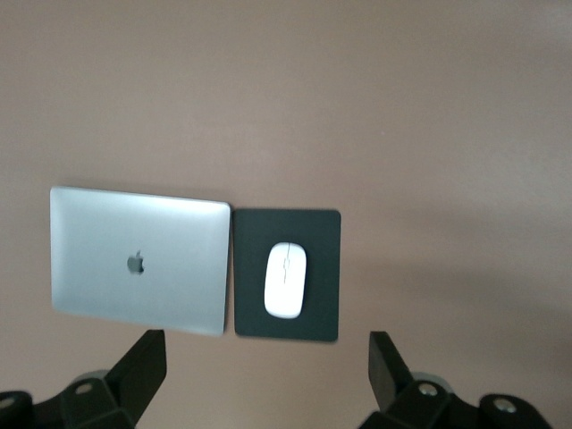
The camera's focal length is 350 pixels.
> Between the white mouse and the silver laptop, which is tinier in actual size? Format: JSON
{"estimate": "white mouse"}
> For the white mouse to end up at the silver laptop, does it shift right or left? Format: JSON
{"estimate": "left"}
